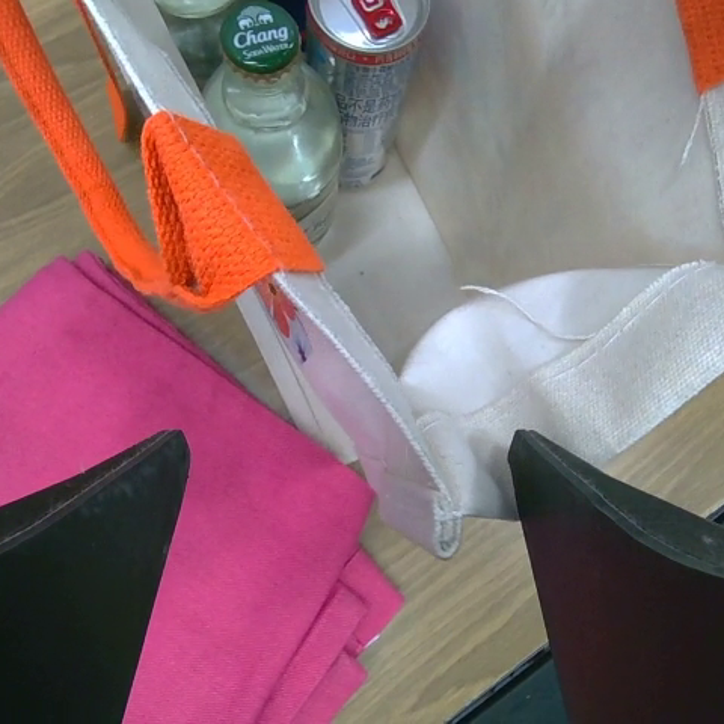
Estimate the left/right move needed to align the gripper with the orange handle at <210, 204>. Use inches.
Left 1.0 in.

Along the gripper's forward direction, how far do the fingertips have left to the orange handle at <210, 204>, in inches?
Approx. 0.6 in.

